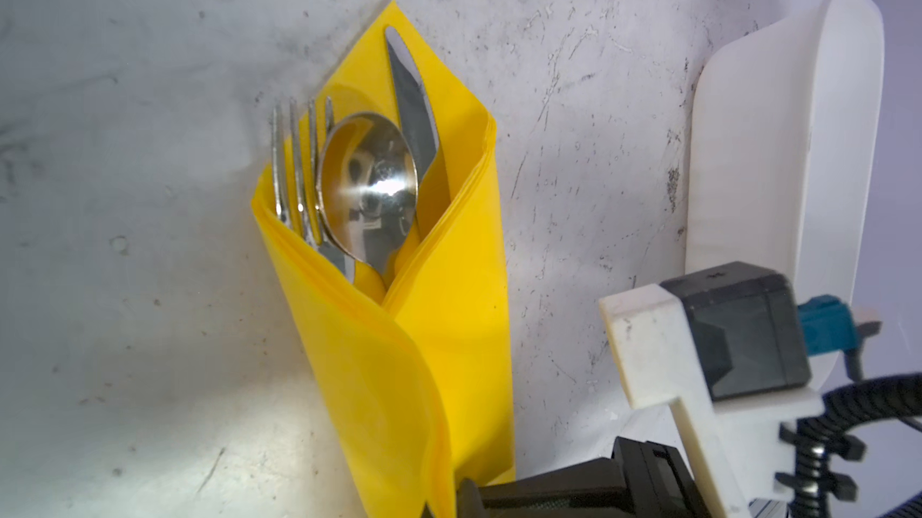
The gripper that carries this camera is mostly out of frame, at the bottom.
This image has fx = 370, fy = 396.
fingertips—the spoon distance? 0.093 m from the fingertips.
